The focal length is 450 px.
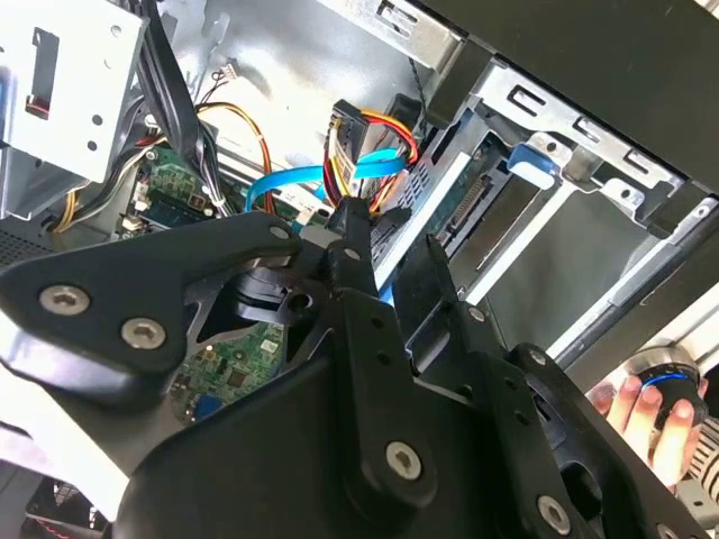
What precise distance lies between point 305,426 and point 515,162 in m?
0.124

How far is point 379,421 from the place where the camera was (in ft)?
0.222

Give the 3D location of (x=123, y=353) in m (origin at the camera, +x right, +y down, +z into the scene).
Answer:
(-0.033, 0.012, 0.062)

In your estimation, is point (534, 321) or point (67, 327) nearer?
point (67, 327)

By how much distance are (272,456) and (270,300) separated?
4.9 centimetres

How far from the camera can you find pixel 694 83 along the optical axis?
0.425 ft

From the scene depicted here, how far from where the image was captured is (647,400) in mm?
389

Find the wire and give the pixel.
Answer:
(281, 180)

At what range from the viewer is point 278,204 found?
0.935 ft

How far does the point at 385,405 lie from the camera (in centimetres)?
7.1

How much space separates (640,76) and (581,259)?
121 millimetres

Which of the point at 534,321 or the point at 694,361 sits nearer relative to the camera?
the point at 534,321

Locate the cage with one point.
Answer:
(584, 191)

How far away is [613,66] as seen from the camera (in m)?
0.127

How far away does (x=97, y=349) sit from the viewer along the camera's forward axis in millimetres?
61

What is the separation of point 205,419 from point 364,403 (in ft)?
0.078

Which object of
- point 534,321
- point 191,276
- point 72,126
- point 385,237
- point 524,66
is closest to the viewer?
point 191,276

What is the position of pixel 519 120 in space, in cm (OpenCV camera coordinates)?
(5.2, -4.7, 14.1)

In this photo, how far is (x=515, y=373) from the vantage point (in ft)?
0.320
